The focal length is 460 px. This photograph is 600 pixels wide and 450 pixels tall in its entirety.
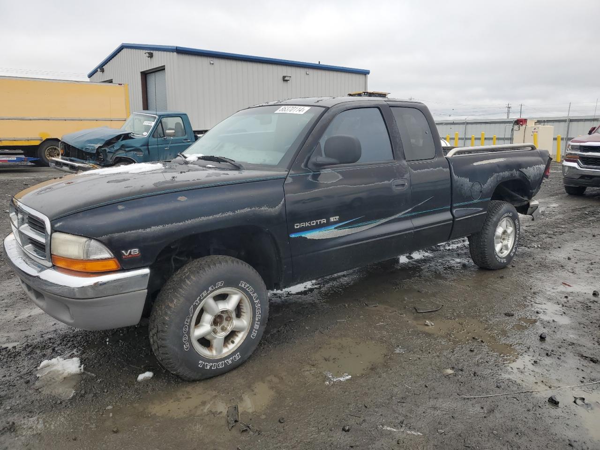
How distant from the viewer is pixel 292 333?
373cm

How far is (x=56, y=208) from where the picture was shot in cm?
265

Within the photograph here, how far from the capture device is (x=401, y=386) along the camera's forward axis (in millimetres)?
2941

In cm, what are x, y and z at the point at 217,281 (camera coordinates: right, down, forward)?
(-52, 36, 290)

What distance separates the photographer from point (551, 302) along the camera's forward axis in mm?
4375

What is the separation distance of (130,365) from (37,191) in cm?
135

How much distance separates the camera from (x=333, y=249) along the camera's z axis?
3547 mm

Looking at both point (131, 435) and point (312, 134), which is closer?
point (131, 435)

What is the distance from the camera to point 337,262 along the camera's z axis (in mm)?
3619

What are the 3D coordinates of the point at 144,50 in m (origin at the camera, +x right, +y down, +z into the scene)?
(-6.53, -7.30, 19.22)

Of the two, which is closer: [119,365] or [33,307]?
[119,365]

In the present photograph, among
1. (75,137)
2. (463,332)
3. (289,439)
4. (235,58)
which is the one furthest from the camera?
(235,58)

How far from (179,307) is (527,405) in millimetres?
2175

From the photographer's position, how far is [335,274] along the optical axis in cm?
525

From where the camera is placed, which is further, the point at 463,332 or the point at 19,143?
the point at 19,143

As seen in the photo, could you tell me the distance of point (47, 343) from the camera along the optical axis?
354cm

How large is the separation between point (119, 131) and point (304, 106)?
26.3 feet

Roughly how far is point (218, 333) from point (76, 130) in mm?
14346

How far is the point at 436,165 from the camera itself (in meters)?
4.33

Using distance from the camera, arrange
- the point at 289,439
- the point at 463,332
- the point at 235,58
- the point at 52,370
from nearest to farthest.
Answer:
the point at 289,439 < the point at 52,370 < the point at 463,332 < the point at 235,58

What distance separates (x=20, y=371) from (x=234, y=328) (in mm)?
1492

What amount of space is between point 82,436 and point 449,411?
207cm

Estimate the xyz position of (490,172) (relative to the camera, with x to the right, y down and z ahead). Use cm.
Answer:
(203, -56, 488)
